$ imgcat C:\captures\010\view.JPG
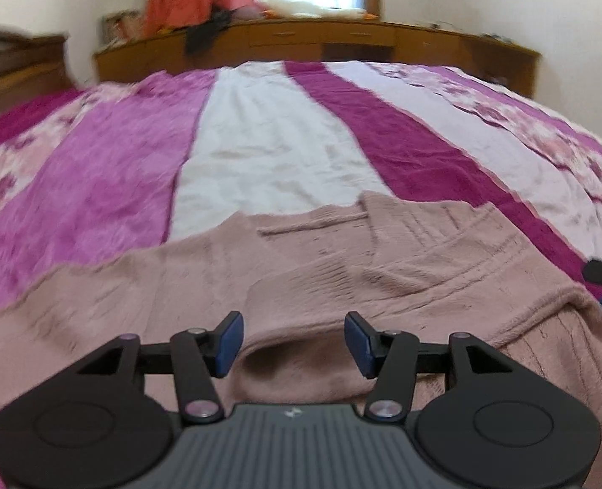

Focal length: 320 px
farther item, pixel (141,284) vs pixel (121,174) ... pixel (121,174)
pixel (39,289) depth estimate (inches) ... 8.9
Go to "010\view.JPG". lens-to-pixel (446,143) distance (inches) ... 19.9
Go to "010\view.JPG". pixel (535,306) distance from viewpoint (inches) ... 8.0
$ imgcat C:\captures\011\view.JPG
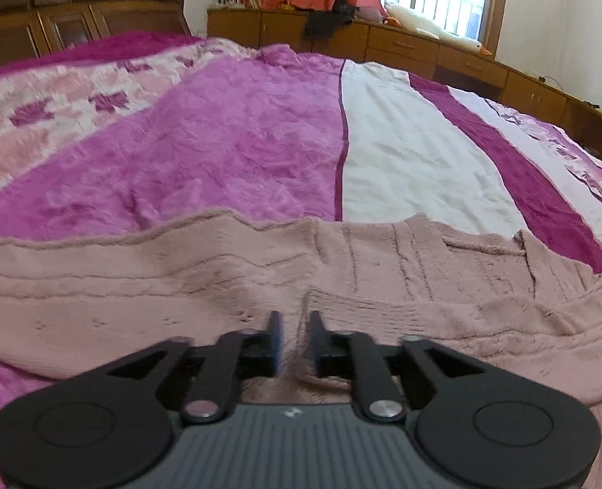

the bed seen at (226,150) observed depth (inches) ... 14.3
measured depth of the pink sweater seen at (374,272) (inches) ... 9.9
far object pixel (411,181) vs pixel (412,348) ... pixel (411,181)
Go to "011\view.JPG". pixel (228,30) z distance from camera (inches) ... 73.5
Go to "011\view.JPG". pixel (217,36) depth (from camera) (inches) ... 74.6
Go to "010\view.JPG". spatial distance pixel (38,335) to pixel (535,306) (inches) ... 17.0
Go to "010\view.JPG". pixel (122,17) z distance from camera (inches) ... 65.3
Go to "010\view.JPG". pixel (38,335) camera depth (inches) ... 7.8
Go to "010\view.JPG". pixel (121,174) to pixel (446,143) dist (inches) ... 22.4
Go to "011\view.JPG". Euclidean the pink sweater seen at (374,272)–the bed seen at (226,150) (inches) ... 9.1
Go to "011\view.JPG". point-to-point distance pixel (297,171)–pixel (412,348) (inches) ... 12.5
